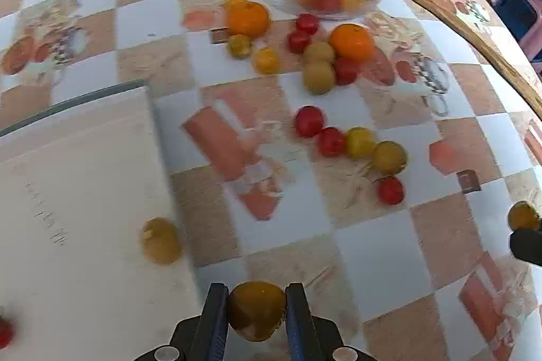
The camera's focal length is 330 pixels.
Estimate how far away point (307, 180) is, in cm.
22.5
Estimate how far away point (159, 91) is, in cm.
23.5
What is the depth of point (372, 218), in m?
0.222
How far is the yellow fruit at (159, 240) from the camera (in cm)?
19.5
